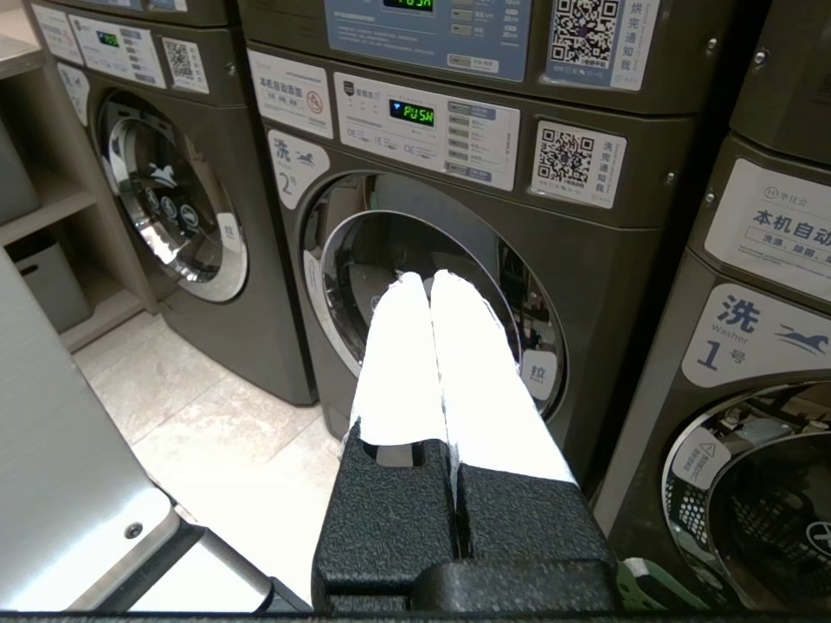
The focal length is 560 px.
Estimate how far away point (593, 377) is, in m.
0.830
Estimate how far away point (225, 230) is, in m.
1.248
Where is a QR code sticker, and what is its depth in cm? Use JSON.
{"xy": [585, 53], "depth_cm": 56.0}
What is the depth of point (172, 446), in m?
1.522
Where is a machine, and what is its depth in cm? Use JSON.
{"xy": [155, 79], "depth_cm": 107.4}
